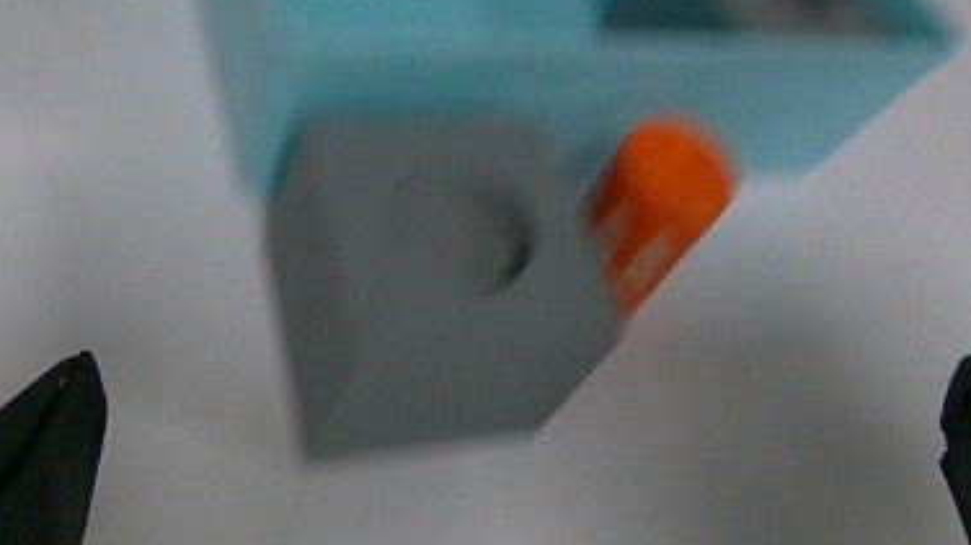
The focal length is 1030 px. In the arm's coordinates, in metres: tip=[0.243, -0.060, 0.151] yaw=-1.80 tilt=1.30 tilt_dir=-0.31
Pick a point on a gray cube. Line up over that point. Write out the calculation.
Gray cube: at (448, 313)
Spot straight below the gripper: below the picture
Error right in the picture ~ 0.054 m
Error up in the picture ~ 0.128 m
Picture right, in the arm's axes = (cos(yaw), sin(yaw)) = (cos(-1.80), sin(-1.80)) = (-0.227, -0.974)
Picture up, in the arm's axes = (-sin(yaw), cos(yaw)) = (0.974, -0.227)
Move = error right * picture right + error up * picture up = 0.054 * (-0.227, -0.974) + 0.128 * (0.974, -0.227) = (0.112, -0.082) m
Target = tip + move = (0.243, -0.060) + (0.112, -0.082) = (0.355, -0.142) m
Distance to move = sqrt(0.112**2 + (-0.082)**2) = 0.139 m
Lined up before the move (within 0.02 m)? 0.139 >= 0.02, so no
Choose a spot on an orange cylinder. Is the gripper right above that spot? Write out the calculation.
Orange cylinder: at (664, 187)
Spot straight below the gripper: below the picture
Error right in the picture ~ 0.133 m
Error up in the picture ~ 0.190 m
Picture right, in the arm's axes = (cos(yaw), sin(yaw)) = (cos(-1.80), sin(-1.80)) = (-0.227, -0.974)
Picture up, in the arm's axes = (-sin(yaw), cos(yaw)) = (0.974, -0.227)
Move = error right * picture right + error up * picture up = 0.133 * (-0.227, -0.974) + 0.190 * (0.974, -0.227) = (0.155, -0.173) m
Target = tip + move = (0.243, -0.060) + (0.155, -0.173) = (0.398, -0.233) m
Distance to move = sqrt(0.155**2 + (-0.173)**2) = 0.232 m
Lined up (within 0.02 m)? 0.232 >= 0.02, so no
